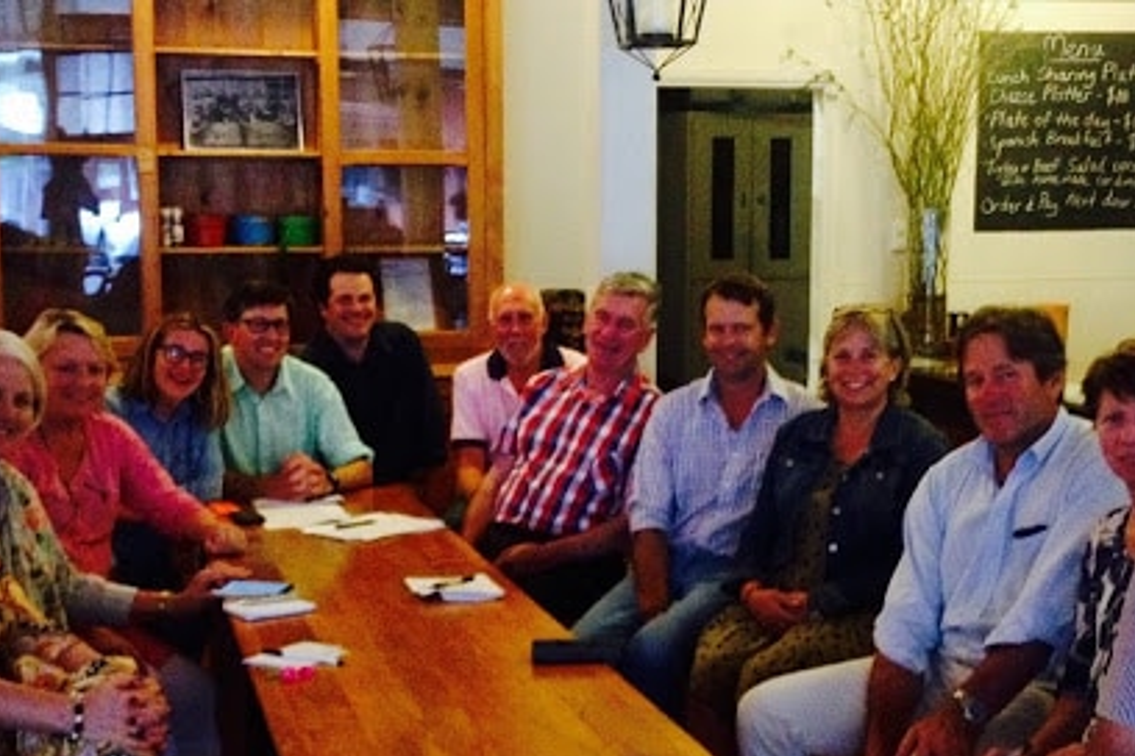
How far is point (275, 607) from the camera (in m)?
3.405
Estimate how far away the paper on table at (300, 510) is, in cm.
443.8
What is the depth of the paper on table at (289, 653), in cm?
306.8
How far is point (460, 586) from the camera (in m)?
3.527
